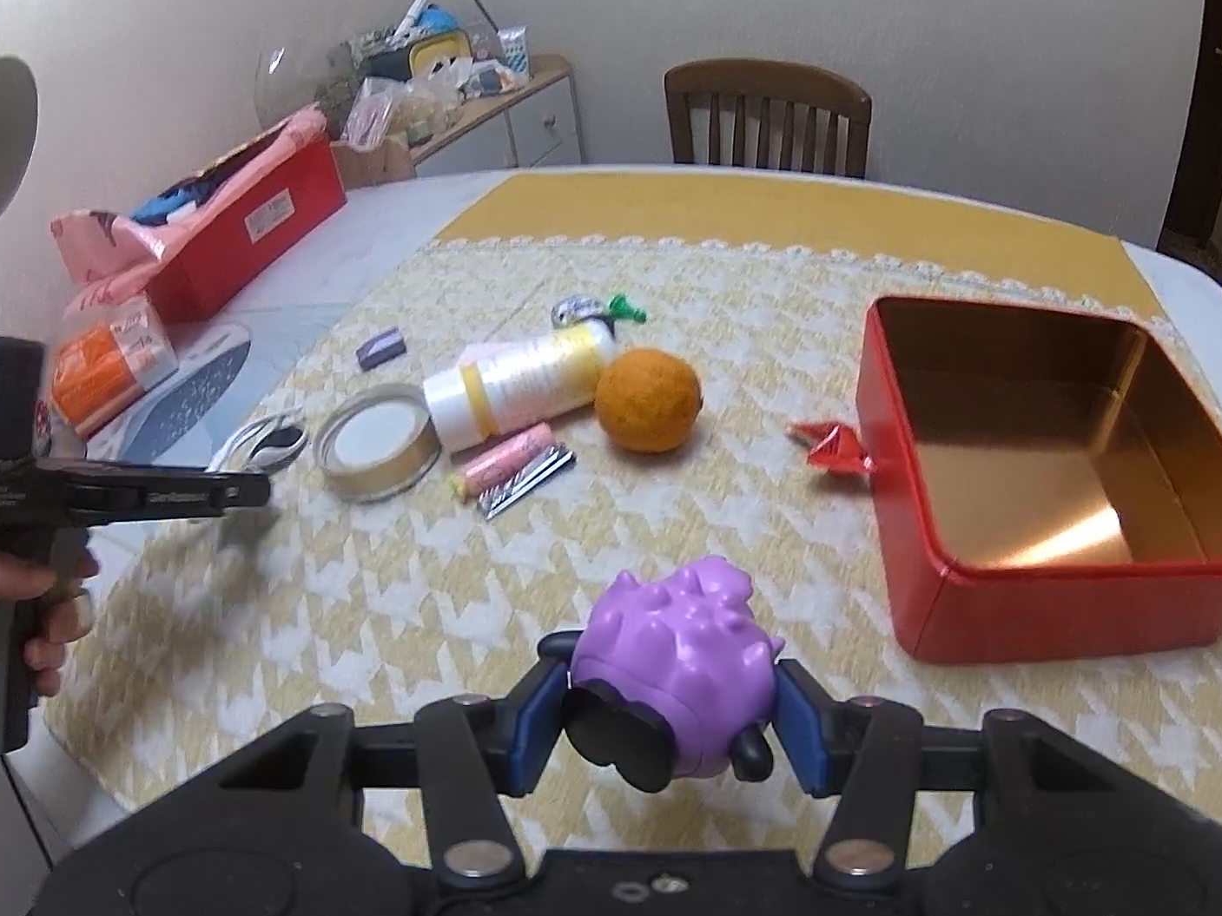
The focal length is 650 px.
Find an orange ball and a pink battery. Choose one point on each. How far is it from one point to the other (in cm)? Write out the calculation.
Orange ball: pixel (649, 400), depth ≈ 30.5 cm
Pink battery: pixel (499, 464), depth ≈ 32.6 cm
Offset in the image plane ≈ 8.3 cm
Depth offset = 32.6 − 30.5 = 2.1 cm
Total distance = √(offset in the image plane² + depth offset²) = √(8.3² + 2.1²) = 8.6 cm
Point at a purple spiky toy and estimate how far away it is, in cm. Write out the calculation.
Location: (673, 659)
Edge pixels: (571, 661), (774, 682)
Size in pixels = √((774 − 571)² + (682 − 661)²) = 204 px
Real size ≈ 4.3 cm
Depth = focal length × real size ÷ size in pixels = 650 × 4.3 ÷ 204 = 13.7 cm
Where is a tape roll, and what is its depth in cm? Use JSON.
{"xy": [379, 444], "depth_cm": 33.7}
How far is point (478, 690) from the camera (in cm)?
25.7
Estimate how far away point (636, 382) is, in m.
0.307
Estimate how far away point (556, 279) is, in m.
0.478
